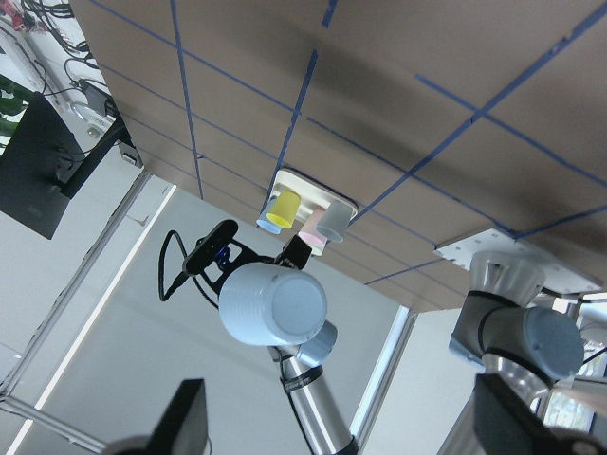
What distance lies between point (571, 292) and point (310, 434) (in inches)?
24.87

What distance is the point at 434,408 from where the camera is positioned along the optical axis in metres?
2.671

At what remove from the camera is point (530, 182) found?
2.228 ft

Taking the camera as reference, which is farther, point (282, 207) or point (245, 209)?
point (245, 209)

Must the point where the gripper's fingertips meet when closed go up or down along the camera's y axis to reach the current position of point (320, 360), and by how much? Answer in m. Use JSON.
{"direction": "down", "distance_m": 0.141}

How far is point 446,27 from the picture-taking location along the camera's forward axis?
49.9 centimetres

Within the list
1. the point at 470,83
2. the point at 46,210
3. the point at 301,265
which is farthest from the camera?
the point at 46,210

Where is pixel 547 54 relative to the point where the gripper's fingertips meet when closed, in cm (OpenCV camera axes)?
(24.6, -24.2, 30.8)

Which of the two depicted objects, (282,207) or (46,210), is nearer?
(282,207)

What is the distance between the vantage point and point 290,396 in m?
0.753

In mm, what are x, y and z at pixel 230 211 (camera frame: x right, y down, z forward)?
(-282, -59, 1666)

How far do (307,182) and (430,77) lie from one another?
0.514m

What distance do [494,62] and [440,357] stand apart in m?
2.525

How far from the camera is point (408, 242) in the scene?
3.703 feet

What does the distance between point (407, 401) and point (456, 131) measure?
236.7cm

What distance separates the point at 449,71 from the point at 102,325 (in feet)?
8.063

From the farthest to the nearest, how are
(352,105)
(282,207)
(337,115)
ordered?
1. (282,207)
2. (337,115)
3. (352,105)

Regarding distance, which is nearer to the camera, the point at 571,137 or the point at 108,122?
the point at 571,137

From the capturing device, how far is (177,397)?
0.131 m

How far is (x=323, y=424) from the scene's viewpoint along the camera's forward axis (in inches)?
29.17

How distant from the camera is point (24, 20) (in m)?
1.192

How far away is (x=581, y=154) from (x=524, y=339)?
12.70 inches

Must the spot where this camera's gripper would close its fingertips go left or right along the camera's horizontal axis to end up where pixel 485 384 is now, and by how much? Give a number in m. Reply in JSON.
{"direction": "right", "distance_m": 0.044}

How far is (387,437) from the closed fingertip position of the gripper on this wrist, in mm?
2747

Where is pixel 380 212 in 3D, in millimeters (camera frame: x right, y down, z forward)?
(177, -35, 1040)

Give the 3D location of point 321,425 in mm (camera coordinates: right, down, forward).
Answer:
(28, 332, 740)

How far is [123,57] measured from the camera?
93.3cm
